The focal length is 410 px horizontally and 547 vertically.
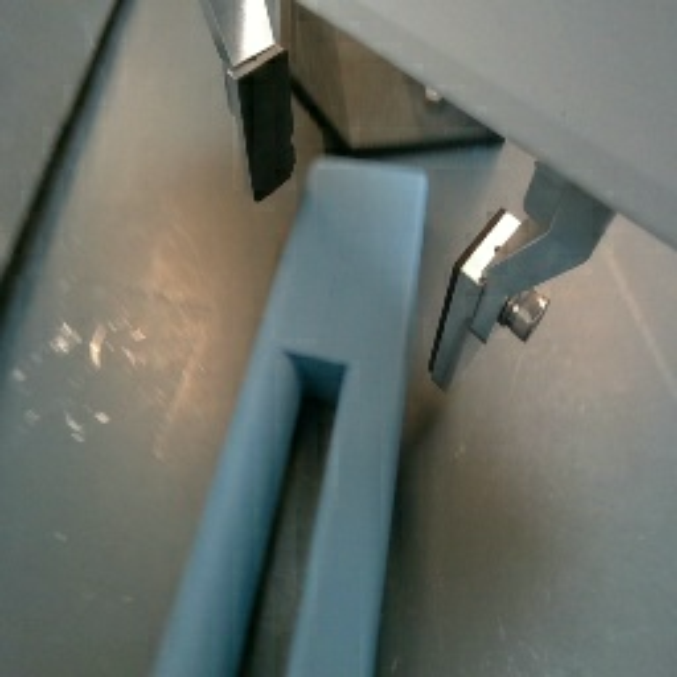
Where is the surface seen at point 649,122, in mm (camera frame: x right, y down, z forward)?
(41, -21, 52)

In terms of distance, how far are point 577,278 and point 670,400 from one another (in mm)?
45

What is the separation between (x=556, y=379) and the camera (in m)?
0.145

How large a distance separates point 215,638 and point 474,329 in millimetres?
90

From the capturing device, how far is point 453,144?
0.203 meters

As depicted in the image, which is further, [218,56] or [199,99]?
[218,56]

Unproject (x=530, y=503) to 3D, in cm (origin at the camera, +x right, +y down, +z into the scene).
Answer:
(6.1, 3.8, 12.6)

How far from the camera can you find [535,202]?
0.305 feet

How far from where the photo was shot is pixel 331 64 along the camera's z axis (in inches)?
8.71

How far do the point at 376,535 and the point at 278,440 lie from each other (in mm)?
36

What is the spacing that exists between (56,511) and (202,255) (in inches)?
3.59

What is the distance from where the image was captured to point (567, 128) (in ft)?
0.192

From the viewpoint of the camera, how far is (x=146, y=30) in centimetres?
28.0

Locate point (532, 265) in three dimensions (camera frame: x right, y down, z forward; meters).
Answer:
(0.047, -0.013, 0.095)

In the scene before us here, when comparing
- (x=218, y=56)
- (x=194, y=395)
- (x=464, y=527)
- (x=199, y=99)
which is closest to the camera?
(x=464, y=527)

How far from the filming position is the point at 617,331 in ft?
0.499

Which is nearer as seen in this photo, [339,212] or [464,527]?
[464,527]

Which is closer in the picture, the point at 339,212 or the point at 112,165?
the point at 339,212

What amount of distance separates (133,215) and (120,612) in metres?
0.133

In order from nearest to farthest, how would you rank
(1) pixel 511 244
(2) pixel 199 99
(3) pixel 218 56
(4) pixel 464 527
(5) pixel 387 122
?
(1) pixel 511 244
(4) pixel 464 527
(5) pixel 387 122
(2) pixel 199 99
(3) pixel 218 56

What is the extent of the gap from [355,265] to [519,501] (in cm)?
7.8

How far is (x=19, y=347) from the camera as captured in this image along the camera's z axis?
0.538 feet

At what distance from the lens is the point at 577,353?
14.9cm
